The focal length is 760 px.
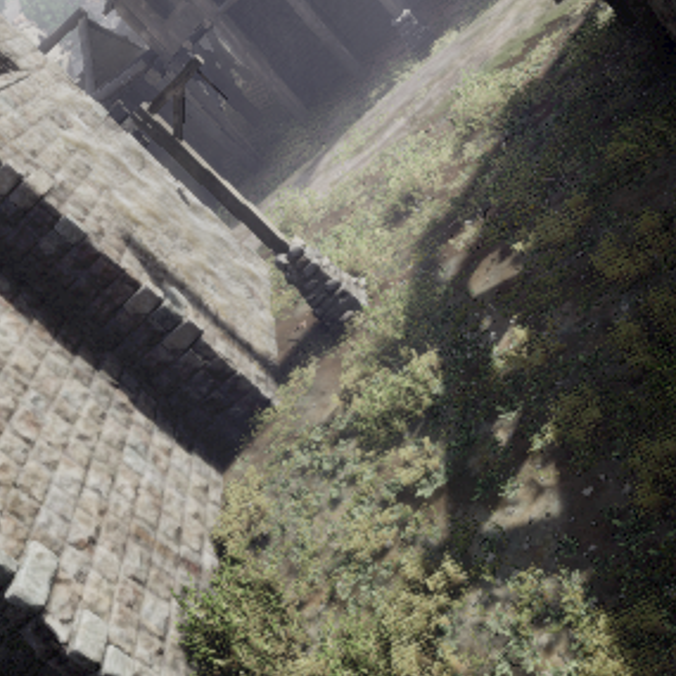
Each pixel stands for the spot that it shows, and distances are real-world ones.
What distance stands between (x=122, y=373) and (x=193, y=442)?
1.63 m

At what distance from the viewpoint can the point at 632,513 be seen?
7.13 m

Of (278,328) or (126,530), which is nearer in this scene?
(126,530)

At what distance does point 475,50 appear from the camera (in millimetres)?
18784

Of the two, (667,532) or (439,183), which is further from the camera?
(439,183)

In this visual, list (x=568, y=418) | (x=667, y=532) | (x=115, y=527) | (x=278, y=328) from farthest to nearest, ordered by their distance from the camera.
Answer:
(x=278, y=328) → (x=115, y=527) → (x=568, y=418) → (x=667, y=532)

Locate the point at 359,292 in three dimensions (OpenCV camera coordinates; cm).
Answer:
(30, -87, 1390)

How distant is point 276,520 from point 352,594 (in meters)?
1.94

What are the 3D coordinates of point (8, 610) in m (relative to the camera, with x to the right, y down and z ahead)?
(-3.45, 2.81, 7.77)

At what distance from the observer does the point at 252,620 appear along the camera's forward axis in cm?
899

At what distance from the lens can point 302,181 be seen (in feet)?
69.8

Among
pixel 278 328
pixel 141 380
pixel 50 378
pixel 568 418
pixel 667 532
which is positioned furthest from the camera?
pixel 278 328

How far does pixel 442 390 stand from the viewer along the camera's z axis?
10.9 metres

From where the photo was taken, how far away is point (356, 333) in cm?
1354

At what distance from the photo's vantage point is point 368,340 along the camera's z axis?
43.1ft

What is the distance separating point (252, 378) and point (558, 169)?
590 cm

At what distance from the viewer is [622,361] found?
28.8 ft

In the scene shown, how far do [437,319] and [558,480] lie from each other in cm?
429

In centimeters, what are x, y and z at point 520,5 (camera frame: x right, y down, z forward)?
(439, -825, 1884)

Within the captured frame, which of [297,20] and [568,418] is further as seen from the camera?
[297,20]

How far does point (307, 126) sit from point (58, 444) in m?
18.9

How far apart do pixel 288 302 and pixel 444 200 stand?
372cm

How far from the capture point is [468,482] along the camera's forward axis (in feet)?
30.4
